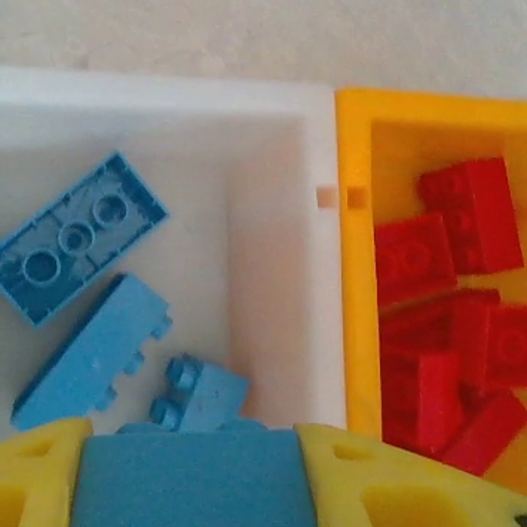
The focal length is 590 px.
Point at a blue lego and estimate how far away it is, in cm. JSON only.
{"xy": [42, 266], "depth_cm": 20.8}
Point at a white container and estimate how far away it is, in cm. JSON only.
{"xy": [236, 158], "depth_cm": 23.1}
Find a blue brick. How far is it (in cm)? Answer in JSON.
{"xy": [204, 400], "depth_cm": 20.8}
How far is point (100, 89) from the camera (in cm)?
16.1
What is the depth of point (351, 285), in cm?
17.3
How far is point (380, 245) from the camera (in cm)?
23.8
